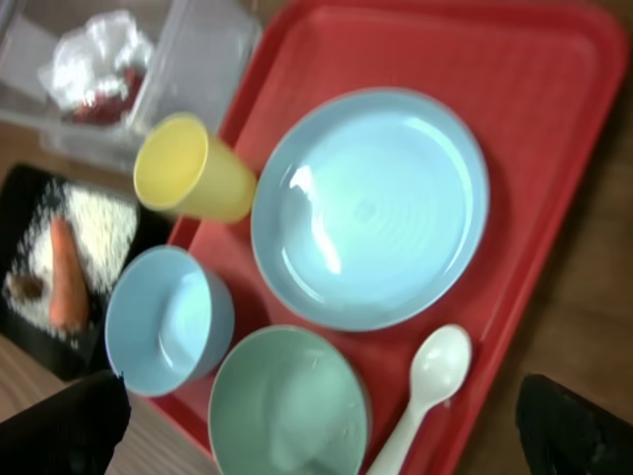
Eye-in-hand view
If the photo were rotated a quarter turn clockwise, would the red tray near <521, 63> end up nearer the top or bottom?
Bottom
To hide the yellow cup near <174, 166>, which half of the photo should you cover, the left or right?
Left
